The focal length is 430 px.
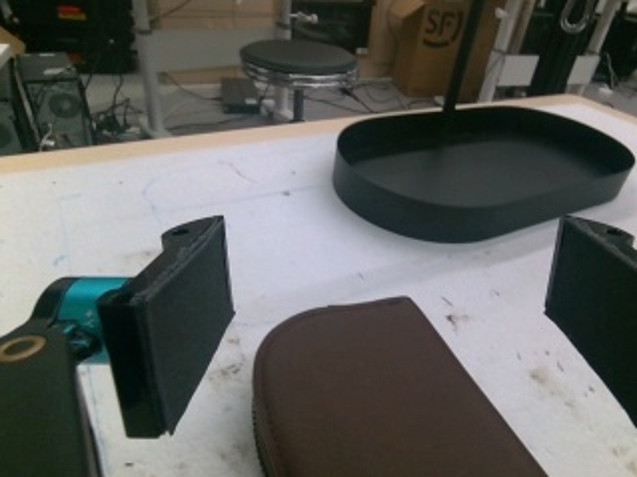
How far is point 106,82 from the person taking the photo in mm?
2281

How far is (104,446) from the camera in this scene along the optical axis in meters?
0.170

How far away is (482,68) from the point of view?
2.483m

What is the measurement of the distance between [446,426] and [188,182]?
25.4 cm

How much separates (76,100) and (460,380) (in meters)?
1.572

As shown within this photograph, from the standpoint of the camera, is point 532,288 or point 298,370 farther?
point 532,288

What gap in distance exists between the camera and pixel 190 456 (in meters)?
0.168

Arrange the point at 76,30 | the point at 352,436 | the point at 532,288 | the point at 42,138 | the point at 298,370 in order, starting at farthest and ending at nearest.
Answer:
the point at 76,30
the point at 42,138
the point at 532,288
the point at 298,370
the point at 352,436

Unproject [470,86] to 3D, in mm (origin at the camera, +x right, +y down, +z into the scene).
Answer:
(925, -925, 2569)

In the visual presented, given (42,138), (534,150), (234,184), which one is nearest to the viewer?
(234,184)

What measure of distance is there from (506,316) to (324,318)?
0.375 ft

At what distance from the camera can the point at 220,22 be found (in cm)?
205.7

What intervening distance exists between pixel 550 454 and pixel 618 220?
242 mm

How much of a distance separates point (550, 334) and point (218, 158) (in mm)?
278

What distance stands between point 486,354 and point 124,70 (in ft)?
8.901

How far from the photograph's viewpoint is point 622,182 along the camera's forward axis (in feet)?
1.139

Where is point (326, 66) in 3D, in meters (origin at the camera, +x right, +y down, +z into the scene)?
(0.021, -0.427, 1.076)

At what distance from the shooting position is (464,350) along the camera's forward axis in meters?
0.216

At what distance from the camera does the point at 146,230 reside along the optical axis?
0.279 meters

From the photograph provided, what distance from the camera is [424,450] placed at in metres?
0.143

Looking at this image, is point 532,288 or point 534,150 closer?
point 532,288

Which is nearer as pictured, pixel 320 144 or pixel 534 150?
pixel 320 144

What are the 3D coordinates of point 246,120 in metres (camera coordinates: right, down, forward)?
(-0.333, -0.553, 2.061)
